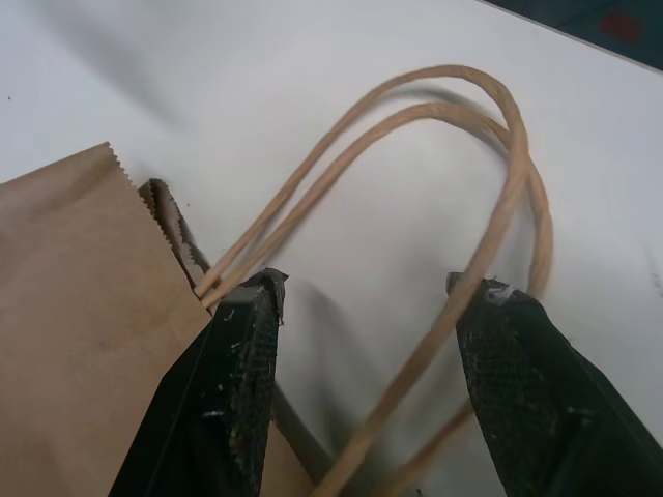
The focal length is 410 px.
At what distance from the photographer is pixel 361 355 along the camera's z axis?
0.111 m

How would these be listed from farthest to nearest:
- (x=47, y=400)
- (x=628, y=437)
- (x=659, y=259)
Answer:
(x=47, y=400) > (x=659, y=259) > (x=628, y=437)

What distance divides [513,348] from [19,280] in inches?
5.70

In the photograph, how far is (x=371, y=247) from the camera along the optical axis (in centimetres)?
11.8

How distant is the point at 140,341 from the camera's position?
0.434ft

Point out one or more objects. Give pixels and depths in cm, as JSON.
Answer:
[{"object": "thin twisted-paper loop handles", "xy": [515, 172], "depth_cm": 9.5}]

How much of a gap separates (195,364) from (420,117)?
0.089 metres

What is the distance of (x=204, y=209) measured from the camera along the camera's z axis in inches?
5.63

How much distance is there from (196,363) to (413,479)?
0.057 m

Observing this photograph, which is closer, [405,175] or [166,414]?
[166,414]

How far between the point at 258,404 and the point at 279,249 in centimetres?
5.9

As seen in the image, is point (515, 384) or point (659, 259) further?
point (659, 259)

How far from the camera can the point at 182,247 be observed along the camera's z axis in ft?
0.459

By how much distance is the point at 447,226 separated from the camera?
0.354 ft

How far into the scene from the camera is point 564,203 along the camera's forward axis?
3.87 inches

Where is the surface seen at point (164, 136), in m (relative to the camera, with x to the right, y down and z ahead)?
(-0.066, -0.046, 0.161)

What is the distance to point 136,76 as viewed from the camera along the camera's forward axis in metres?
0.177

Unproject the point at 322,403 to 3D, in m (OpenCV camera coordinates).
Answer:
(-0.002, 0.042, 0.113)
